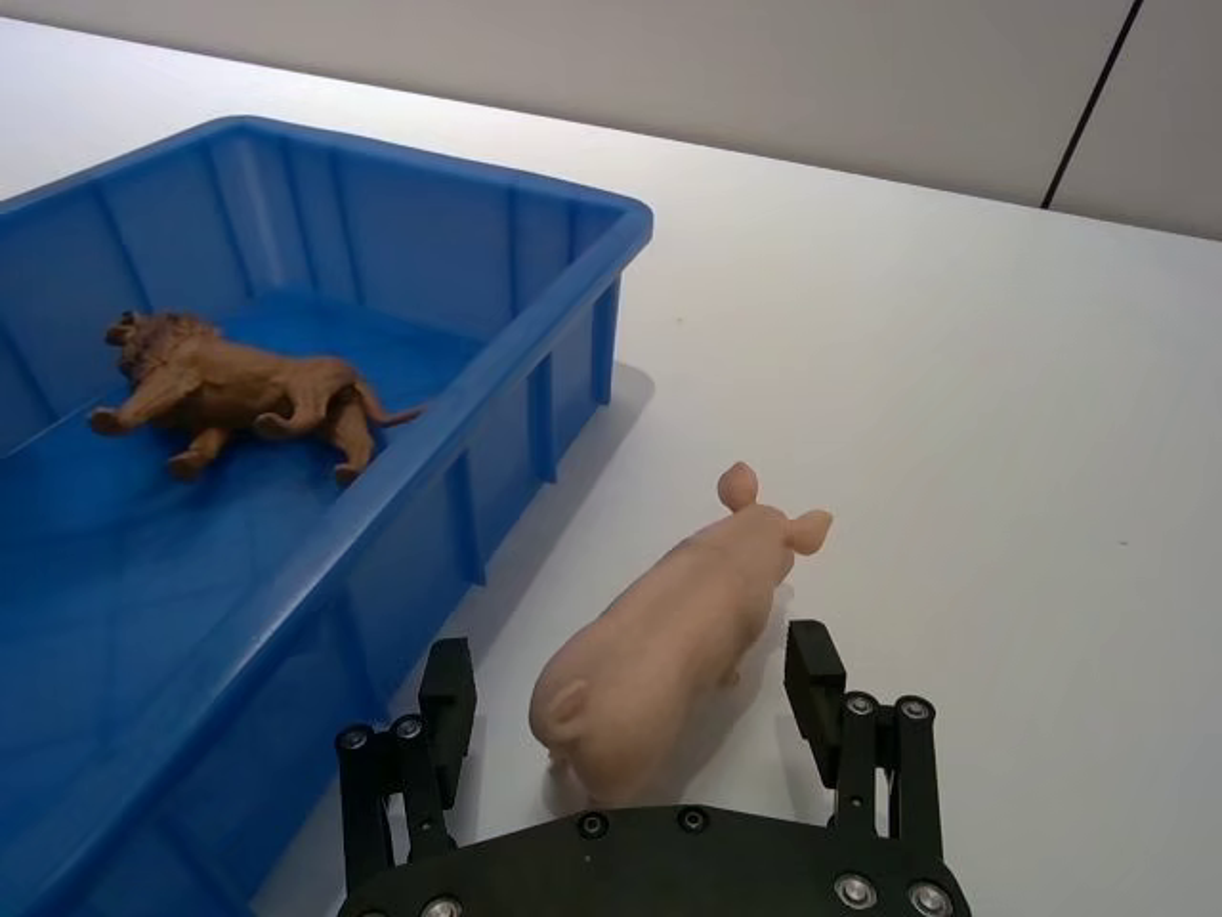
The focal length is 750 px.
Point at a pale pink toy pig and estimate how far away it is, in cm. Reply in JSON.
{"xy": [669, 652], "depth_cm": 14.7}
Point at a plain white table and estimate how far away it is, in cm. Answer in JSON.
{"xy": [957, 383], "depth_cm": 31.4}
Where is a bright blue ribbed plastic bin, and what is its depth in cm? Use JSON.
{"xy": [505, 442], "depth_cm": 20.9}
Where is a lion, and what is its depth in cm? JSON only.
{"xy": [239, 392], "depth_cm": 23.6}
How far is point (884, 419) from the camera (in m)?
0.295
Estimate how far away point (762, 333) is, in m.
0.336
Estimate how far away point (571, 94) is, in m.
0.516
